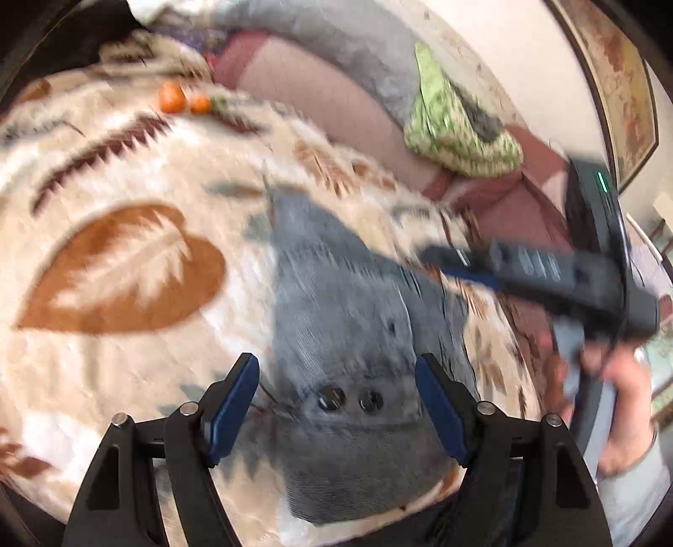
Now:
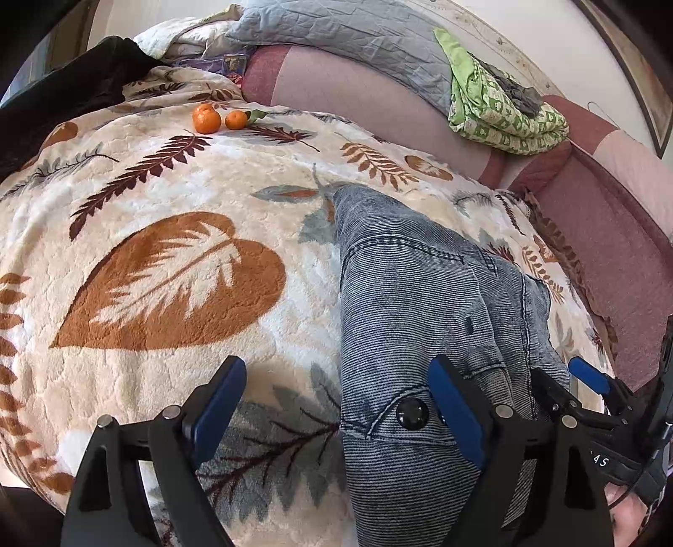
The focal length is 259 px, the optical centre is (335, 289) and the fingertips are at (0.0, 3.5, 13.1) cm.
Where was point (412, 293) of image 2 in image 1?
[336, 299]
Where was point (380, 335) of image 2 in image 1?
[307, 334]
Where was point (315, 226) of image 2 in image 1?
[258, 227]
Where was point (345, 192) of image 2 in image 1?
[287, 198]
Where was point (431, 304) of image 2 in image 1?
[353, 310]
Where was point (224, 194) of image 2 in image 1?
[177, 184]
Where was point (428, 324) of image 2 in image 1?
[349, 327]
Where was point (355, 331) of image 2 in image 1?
[286, 328]
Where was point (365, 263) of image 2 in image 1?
[297, 269]
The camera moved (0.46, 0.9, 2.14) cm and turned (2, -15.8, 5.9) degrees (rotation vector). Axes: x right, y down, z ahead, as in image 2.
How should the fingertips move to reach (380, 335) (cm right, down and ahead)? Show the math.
In image 1: (307, 334)
Lens distortion: small
Corrected for the turn = (307, 334) rotated by (-2, 15.8, -5.9) degrees = (384, 343)
Disparity in y = 343 − 335 = 8 px, too small to triangulate
Estimated depth ≈ 11.7 cm
Right of the camera = (x − centre x) × depth ÷ focal length = (380 − 335) × 11.7 ÷ 259 = 2.0 cm
Down from the camera = (y − centre y) × depth ÷ focal length = (335 − 289) × 11.7 ÷ 259 = 2.1 cm
Offset = (right, down, depth) − fingertips = (2.0, 2.1, 11.7) − (0.0, 3.5, 13.1) = (2.0, -1.4, -1.4) cm
Would closing now pinch that exact spot? maybe
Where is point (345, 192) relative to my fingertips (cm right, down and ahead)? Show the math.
In image 1: (287, 198)
Lens distortion: small
Corrected for the turn = (287, 198) rotated by (-2, 15.8, -5.9) degrees = (351, 211)
Disparity in y = 211 − 192 = 19 px
Pixels from centre = 211 − 289 = -78 px
Depth = (focal length × move down − pixels from centre × move ahead) ÷ disparity = (259 × 0.9 − (-78) × 2.14) ÷ 19 = (233.1 − (-166.92)) ÷ 19 = 400.02 ÷ 19 = 21.1 cm
Right of the camera ≈ 0.9 cm
Down from the camera ≈ -8.4 cm
Offset = (right, down, depth) − fingertips = (0.9, -8.4, 21.1) − (0.0, 3.5, 13.1) = (0.9, -11.9, 8.0) cm
Would closing now pinch that exact spot? no
